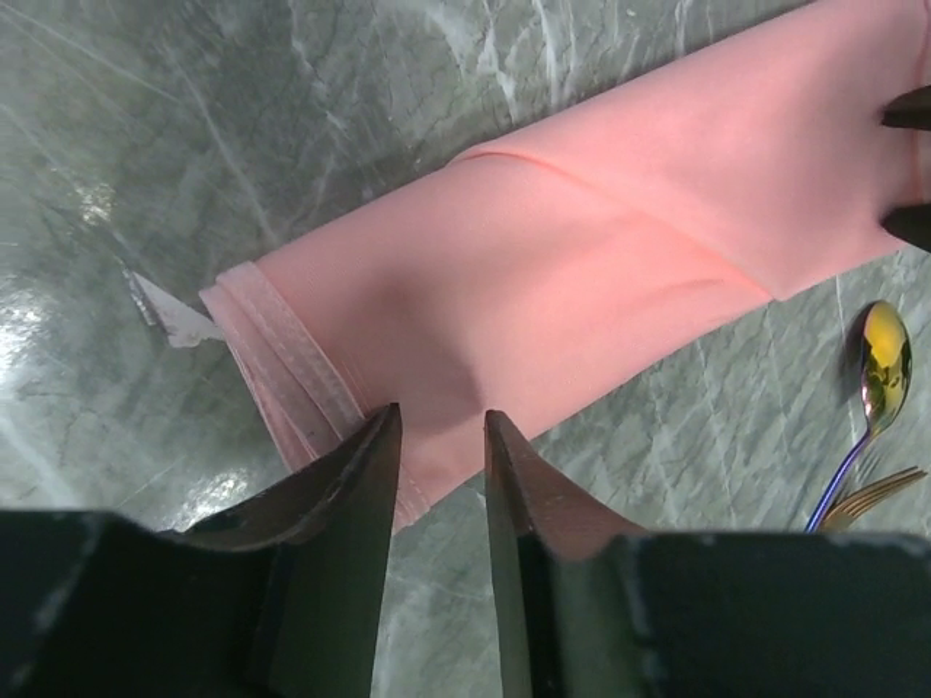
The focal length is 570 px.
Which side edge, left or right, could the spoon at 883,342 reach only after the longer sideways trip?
Left.
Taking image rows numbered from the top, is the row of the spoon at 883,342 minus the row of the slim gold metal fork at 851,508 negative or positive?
Negative.
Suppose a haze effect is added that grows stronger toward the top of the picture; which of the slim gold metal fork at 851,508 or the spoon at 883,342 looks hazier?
The spoon.
